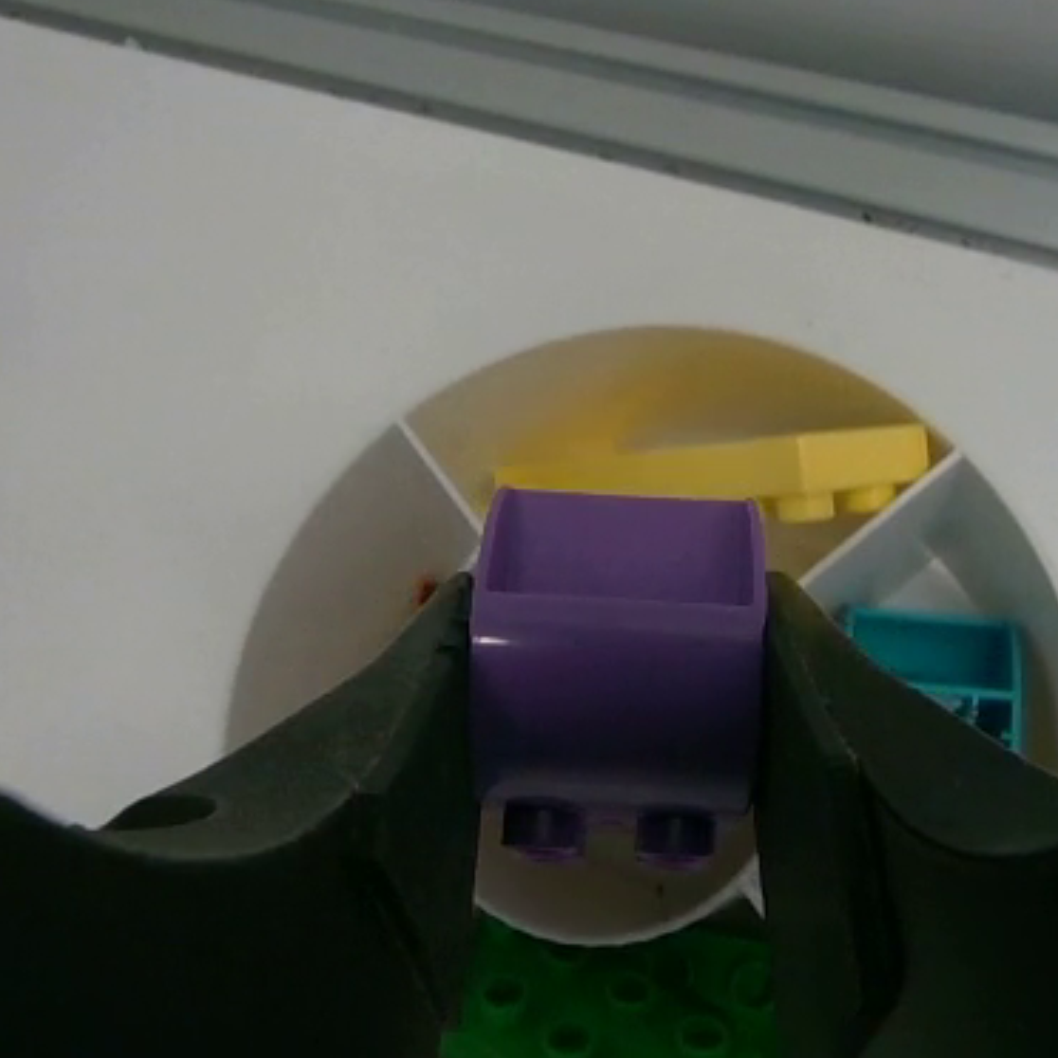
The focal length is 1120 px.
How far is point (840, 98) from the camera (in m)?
0.348
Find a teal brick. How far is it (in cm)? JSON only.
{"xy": [937, 655], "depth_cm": 20.8}
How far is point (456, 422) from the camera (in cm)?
21.5
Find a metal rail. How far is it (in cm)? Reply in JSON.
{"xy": [846, 137], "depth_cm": 34.2}
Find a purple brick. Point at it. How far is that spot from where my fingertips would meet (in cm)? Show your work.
Where the fingertips would meet: at (616, 604), depth ≈ 14.9 cm
Purple brick: at (618, 621), depth ≈ 12.2 cm
Ahead = object depth − fingertip depth = 12.2 − 14.9 = -2.7 cm
Right of the fingertips ≈ 0.1 cm
Down from the fingertips ≈ -0.2 cm
Total distance = √(ahead² + right² + down²) = √((-2.7)² + 0.1² + (-0.2)²) = 2.7 cm
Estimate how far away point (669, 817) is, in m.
0.131
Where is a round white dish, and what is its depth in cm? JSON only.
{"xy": [305, 592], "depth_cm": 21.7}
